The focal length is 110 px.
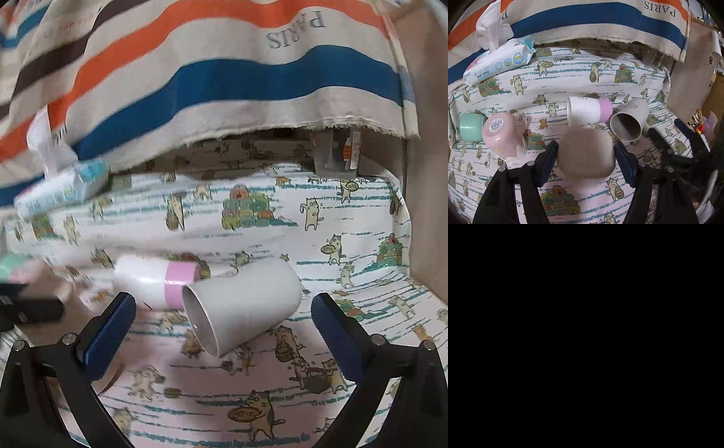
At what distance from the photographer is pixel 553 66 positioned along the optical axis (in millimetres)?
221

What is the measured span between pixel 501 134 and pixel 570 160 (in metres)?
0.133

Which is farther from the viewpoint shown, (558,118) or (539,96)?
(558,118)

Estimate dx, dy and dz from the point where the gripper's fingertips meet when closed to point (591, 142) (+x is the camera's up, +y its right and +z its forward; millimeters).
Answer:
(5, 8, -17)

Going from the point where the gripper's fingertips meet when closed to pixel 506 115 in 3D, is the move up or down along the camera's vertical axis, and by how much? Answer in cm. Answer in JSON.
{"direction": "up", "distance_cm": 3.4}

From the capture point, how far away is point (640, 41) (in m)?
0.260

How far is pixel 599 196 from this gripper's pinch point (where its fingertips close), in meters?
0.124

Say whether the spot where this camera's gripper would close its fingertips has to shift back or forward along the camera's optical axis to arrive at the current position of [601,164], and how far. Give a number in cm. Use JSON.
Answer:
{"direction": "back", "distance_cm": 3.2}

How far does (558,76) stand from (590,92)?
10.3 cm

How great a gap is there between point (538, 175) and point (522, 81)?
0.715 ft

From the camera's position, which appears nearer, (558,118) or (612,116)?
(612,116)

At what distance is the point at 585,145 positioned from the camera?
111 mm

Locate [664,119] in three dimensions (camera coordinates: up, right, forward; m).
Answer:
(-0.019, 0.309, 0.334)

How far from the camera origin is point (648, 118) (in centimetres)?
33.1

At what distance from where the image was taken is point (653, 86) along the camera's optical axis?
0.378 meters

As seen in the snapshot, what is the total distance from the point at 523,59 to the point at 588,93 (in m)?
0.195

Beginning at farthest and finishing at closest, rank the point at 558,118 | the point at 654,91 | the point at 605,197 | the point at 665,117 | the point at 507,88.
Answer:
the point at 654,91, the point at 665,117, the point at 558,118, the point at 507,88, the point at 605,197

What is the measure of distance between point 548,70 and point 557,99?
91mm

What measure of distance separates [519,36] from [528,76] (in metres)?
0.141

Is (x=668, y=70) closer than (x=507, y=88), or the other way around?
(x=507, y=88)

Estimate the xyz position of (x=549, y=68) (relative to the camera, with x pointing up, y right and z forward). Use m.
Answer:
(0.108, -0.083, 0.219)

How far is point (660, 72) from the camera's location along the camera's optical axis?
33.8 centimetres

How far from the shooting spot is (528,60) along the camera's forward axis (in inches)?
7.52

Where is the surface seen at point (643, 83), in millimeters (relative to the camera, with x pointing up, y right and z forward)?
(119, 219, 344)

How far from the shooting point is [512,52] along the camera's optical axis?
0.510 ft

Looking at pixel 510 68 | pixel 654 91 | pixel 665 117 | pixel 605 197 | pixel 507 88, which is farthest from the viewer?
pixel 654 91

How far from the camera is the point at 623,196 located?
15.2 centimetres
